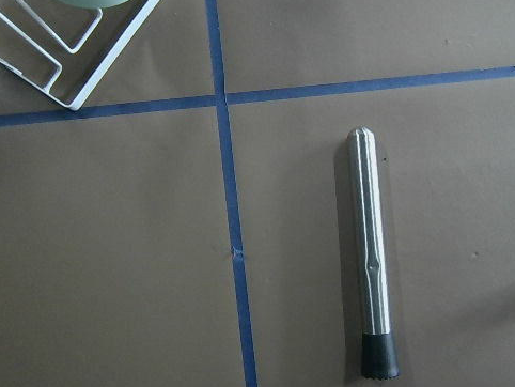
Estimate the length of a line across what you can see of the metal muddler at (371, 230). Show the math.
Actual span ≈ 20.7 cm
Opposite edges: (366, 127), (380, 379)
Apparent span = √((380 - 366)² + (379 - 127)²) = 252 px
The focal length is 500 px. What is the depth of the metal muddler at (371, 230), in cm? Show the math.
Depth = focal length × actual span / apparent span = 500 × 20.7 / 252 = 41.1 cm
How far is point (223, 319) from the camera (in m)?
0.418
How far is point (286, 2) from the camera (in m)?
0.440
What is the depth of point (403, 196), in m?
0.435
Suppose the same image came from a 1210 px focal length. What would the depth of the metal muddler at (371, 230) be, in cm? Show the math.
Depth = focal length × actual span / apparent span = 1210 × 20.7 / 252 = 99.4 cm
